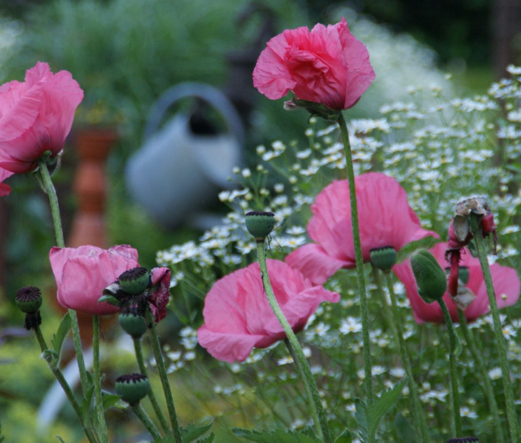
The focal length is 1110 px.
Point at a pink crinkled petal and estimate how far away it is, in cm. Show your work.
Position in the image: (315, 263)
Edges: (286, 257), (353, 265)
Size in the image = √((353 - 286)² + (265 - 257)²) = 67 px
Actual size ≈ 4.9 cm
Distance from the camera = focal length × actual size / size in the image = 1110 × 4.9 / 67 = 81.2 cm
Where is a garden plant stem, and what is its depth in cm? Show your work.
Position in the image: (359, 261)
Edges: (342, 114), (371, 404)
Size in the image = √((371 - 342)² + (404 - 114)²) = 291 px
Actual size ≈ 18.6 cm
Distance from the camera = focal length × actual size / size in the image = 1110 × 18.6 / 291 = 70.9 cm
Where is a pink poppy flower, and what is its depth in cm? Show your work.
Position in the image: (372, 223)
Edges: (288, 263), (406, 196)
Size in the image = √((406 - 288)² + (263 - 196)²) = 136 px
Actual size ≈ 9.7 cm
Distance from the camera = focal length × actual size / size in the image = 1110 × 9.7 / 136 = 79.2 cm
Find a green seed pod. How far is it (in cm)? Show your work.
Position in the image: (428, 276)
Edges: (419, 250), (436, 299)
Size in the image = √((436 - 419)² + (299 - 250)²) = 52 px
Actual size ≈ 3.3 cm
Distance from the camera = focal length × actual size / size in the image = 1110 × 3.3 / 52 = 70.4 cm
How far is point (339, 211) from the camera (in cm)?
80.6
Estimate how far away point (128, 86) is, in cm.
377.7
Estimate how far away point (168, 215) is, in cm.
286.9
